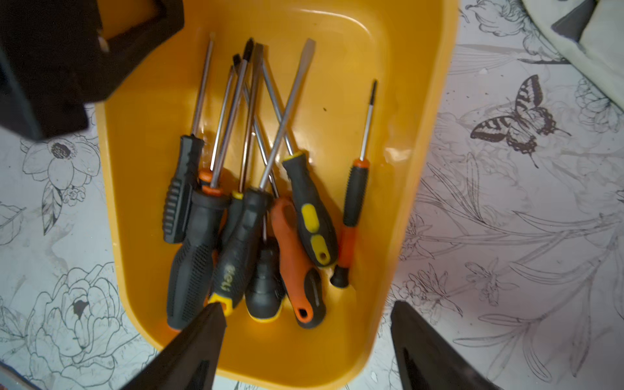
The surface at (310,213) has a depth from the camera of 0.151m.
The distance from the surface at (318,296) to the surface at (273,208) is 0.067m.
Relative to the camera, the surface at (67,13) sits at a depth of 0.061m.
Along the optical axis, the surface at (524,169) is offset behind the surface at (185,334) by 0.134m.
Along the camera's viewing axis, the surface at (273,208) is 0.163m out.
